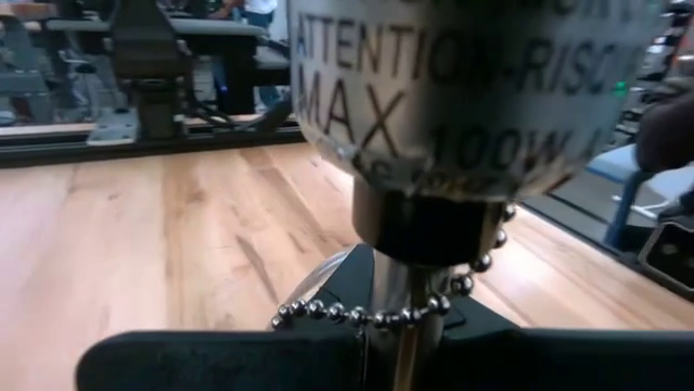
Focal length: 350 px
Quick one: depth of the socket at [435, 109]? Tell me briefly.
=> 5.0 centimeters.
Quick one: depth of the surface at [399, 317]? Tell me briefly.
=> 6.0 centimeters.
Quick one: depth of the surface at [261, 141]? Tell me briefly.
=> 47.3 centimeters.
Quick one: depth of the surface at [345, 290]? Tell me briefly.
=> 7.2 centimeters.
Quick one: depth of the surface at [142, 127]? Tell me briefly.
=> 42.7 centimeters.
Quick one: depth of the surface at [144, 149]? Tell me briefly.
=> 41.2 centimeters.
